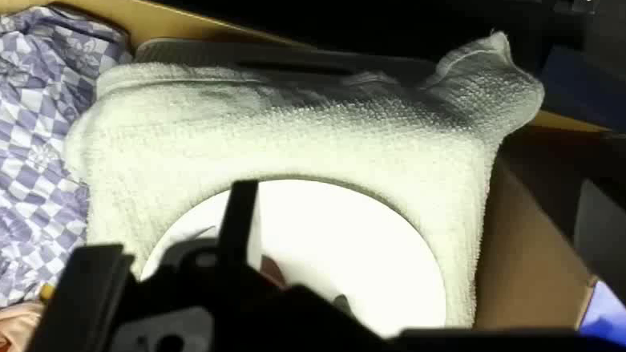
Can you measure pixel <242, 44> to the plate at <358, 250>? 196 mm.
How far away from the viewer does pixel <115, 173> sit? 392 mm.
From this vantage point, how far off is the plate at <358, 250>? 424 mm.
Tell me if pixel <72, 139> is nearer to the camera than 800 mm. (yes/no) Yes.
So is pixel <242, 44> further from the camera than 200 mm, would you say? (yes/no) Yes.
